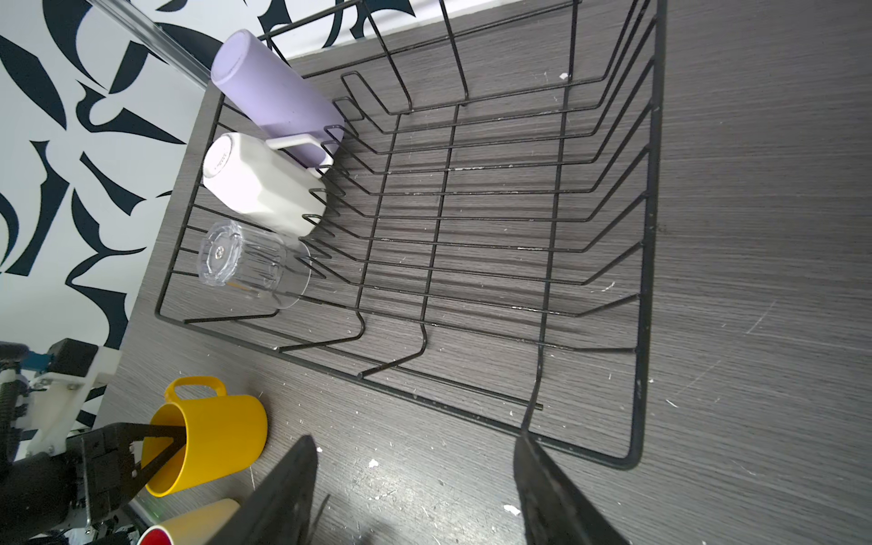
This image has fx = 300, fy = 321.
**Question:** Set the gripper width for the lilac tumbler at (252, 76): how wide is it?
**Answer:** about 6.7 centimetres

